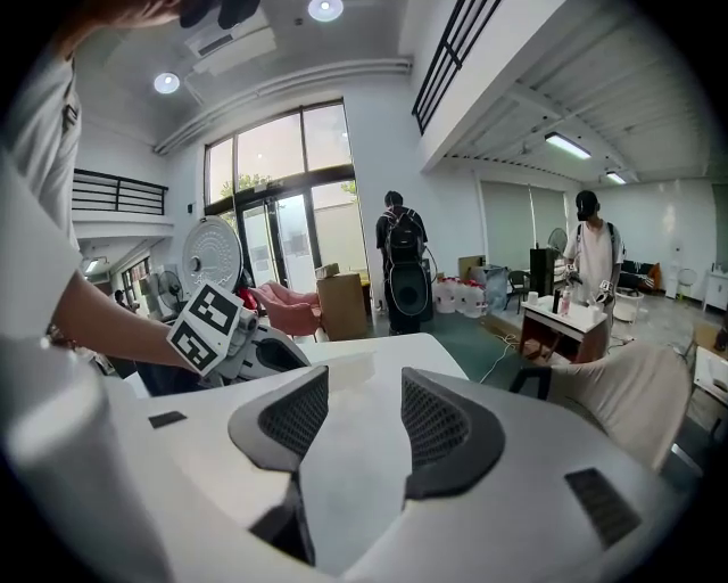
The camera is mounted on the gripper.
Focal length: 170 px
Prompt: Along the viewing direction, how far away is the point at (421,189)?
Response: around 267 centimeters

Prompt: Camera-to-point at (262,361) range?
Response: around 20 centimeters

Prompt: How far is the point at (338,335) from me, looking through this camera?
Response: around 206 centimeters

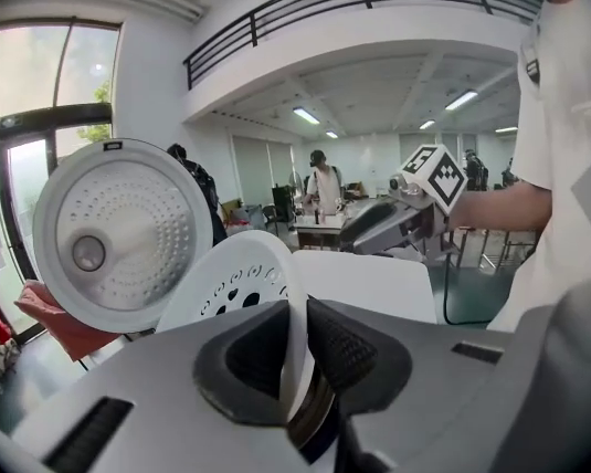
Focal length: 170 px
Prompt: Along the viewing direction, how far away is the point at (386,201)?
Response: around 25 centimeters

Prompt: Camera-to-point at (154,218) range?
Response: around 21 centimeters

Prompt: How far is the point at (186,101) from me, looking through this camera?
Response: around 192 centimeters

